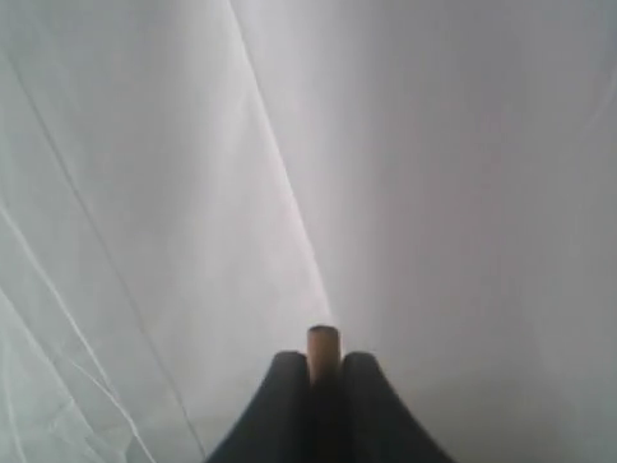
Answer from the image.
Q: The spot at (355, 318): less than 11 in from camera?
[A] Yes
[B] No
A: B
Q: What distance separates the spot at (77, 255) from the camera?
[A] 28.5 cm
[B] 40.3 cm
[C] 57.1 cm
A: B
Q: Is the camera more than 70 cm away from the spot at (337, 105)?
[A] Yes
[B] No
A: B
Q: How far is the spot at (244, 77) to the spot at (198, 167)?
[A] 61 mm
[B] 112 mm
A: A
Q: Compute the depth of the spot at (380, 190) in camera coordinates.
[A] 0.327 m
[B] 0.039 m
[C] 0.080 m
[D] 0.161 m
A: A
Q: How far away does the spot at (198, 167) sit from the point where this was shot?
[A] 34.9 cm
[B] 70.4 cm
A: A
